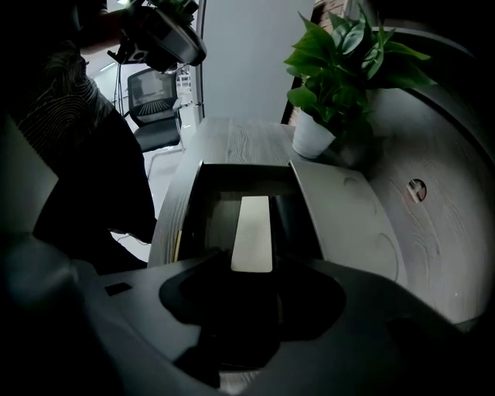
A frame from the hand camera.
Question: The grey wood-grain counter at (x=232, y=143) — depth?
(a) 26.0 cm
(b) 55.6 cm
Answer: a

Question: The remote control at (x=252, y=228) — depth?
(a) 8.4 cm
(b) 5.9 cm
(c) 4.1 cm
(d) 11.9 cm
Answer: d

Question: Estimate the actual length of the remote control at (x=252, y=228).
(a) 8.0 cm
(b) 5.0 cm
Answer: a

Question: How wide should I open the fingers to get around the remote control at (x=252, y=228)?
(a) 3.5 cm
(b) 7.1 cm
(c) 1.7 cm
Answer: a

